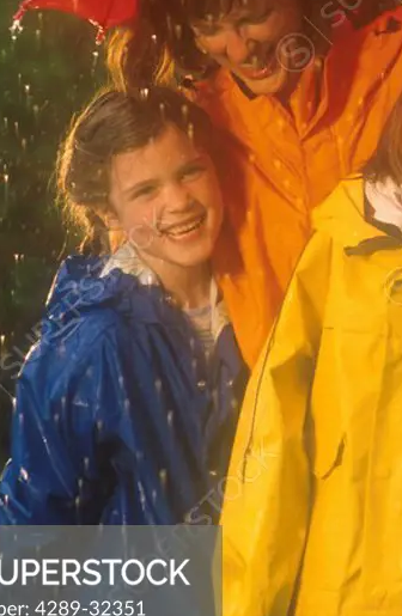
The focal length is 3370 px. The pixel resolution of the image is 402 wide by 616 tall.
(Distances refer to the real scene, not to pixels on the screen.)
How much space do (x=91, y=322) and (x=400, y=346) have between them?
2.65ft

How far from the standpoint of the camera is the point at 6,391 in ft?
26.8

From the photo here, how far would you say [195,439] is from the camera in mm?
7712

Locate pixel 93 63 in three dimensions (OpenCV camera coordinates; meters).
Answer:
(-0.26, -0.60, 8.20)

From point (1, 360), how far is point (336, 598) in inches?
48.6

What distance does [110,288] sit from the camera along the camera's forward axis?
25.9 ft

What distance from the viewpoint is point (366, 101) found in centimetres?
778

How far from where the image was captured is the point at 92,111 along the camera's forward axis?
812 cm

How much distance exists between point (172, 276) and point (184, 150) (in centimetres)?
30

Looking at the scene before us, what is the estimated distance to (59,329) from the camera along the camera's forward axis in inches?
315

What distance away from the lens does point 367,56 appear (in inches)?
308

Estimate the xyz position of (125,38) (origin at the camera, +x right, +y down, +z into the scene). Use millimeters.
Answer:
(-182, -644, 8044)

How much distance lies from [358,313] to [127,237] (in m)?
0.66

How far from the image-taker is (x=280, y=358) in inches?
299

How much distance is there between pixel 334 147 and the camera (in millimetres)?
7780

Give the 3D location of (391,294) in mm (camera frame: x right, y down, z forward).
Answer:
(427, -29, 7530)

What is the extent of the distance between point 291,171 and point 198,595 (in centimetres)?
100

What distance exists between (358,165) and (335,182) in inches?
2.6
